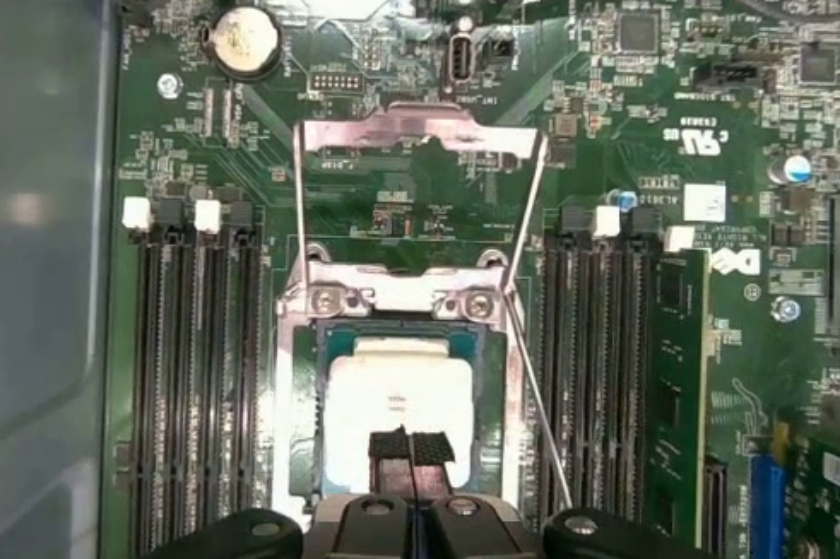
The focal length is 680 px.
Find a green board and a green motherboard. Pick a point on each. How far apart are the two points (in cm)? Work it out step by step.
Green board: pixel (599, 74), depth: about 21.7 cm
Green motherboard: pixel (686, 134), depth: about 21.7 cm
Gap across the image: about 3.4 cm
Depth gap = 21.7 - 21.7 = 0.0 cm
Straight-line distance = sqrt(gap across the image^2 + depth gap^2) = sqrt(3.4^2 + 0.0^2) = 3.4 cm
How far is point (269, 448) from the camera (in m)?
0.212
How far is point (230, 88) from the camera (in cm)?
21.6
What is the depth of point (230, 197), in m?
0.214
